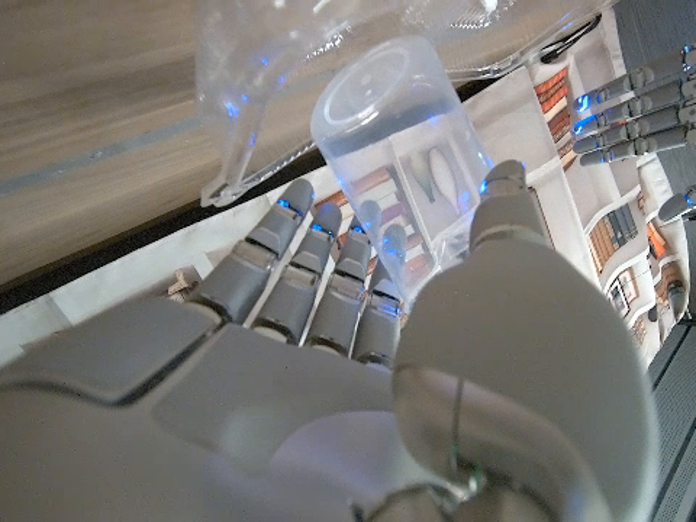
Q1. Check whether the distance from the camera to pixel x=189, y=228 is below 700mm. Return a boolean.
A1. true

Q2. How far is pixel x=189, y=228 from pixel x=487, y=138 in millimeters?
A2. 548mm

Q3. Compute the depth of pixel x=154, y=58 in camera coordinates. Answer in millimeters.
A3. 161mm

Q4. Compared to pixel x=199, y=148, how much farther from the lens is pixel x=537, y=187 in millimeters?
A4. 362mm

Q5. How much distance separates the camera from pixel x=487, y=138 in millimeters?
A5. 620mm

